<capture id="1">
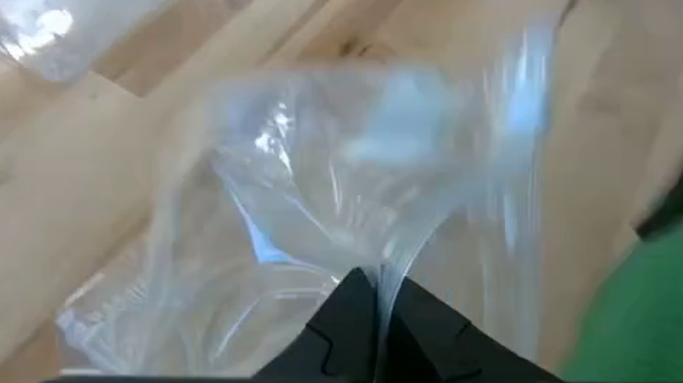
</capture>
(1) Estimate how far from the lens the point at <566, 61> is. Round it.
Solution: 32 cm.
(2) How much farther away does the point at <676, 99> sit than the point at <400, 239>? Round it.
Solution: 6 cm.
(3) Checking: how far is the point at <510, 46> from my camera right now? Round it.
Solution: 32 cm.
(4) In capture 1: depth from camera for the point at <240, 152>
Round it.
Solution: 27 cm.
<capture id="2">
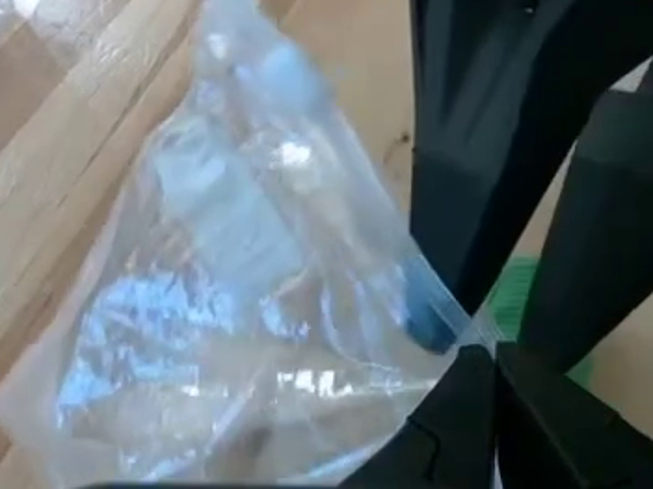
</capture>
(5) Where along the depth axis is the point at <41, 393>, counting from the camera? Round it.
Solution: 25 cm.
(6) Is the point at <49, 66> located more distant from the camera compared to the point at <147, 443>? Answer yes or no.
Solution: Yes.
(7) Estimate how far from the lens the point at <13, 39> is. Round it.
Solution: 36 cm.
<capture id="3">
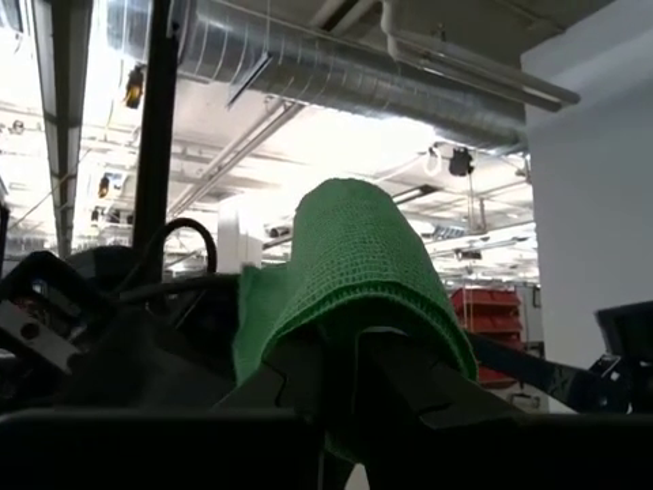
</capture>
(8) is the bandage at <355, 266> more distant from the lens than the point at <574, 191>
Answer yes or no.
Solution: No.
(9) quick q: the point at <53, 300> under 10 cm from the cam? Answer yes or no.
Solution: No.
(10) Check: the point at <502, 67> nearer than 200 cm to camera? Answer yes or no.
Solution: No.
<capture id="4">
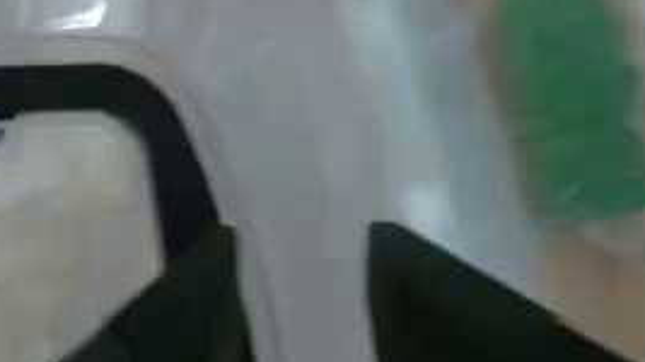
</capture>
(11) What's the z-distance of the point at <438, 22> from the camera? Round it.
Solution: 35 cm.
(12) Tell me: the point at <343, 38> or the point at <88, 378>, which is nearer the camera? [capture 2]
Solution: The point at <88, 378>.
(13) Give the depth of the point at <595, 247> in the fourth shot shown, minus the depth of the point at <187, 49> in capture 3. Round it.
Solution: -206 cm.
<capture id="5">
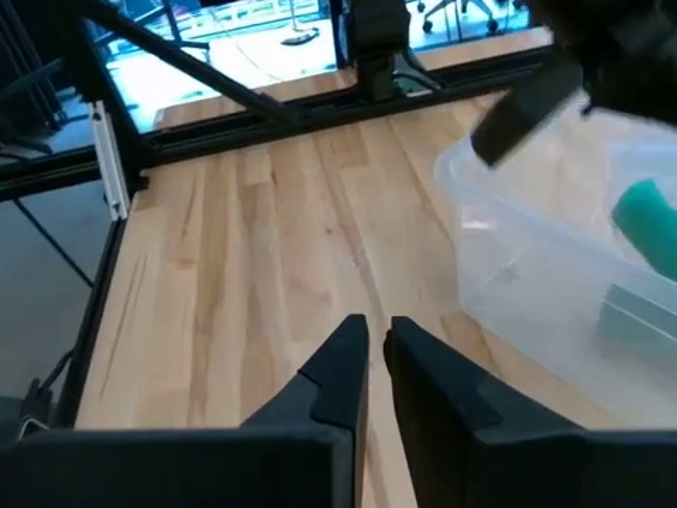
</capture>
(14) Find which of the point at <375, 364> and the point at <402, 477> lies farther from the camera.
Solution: The point at <375, 364>.
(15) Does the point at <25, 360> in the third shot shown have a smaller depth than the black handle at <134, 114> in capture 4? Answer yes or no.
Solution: Yes.
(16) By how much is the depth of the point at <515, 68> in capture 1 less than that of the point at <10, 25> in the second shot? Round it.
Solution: 6 cm.
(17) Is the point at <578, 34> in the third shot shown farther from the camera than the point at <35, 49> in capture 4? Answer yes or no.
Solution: Yes.
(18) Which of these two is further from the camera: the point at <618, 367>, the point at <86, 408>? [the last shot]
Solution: The point at <86, 408>.
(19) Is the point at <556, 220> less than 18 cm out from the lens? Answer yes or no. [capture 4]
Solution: No.
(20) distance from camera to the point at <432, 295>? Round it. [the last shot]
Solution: 42 cm.
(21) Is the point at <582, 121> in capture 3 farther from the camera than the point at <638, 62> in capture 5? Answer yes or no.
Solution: Yes.
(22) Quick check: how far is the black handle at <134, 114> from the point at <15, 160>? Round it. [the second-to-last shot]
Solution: 5 cm.
